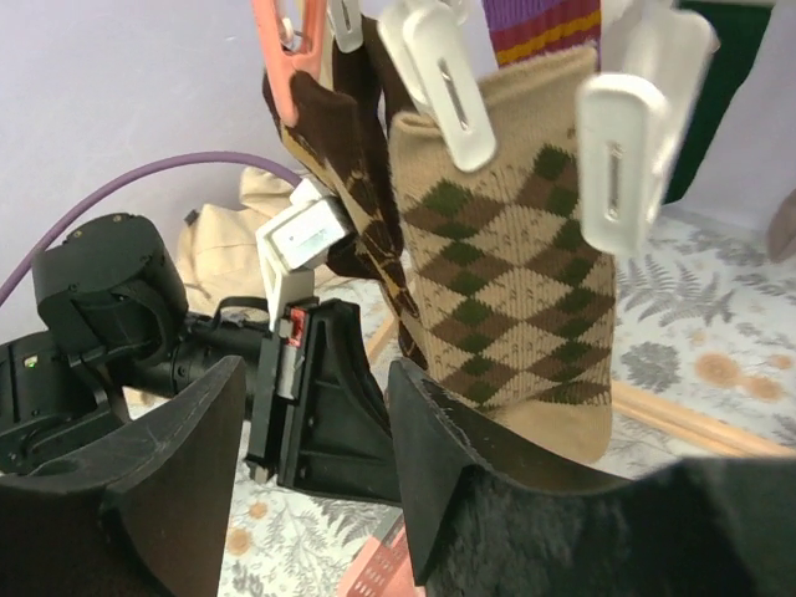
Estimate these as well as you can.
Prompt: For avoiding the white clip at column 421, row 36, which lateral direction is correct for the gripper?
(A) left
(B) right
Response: A

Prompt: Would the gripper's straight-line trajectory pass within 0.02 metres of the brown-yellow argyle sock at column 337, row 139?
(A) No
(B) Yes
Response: B

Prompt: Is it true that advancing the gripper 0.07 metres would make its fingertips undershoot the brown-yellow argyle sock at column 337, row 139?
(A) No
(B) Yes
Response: B

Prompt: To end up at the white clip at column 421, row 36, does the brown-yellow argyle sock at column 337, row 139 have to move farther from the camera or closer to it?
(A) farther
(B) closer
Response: B

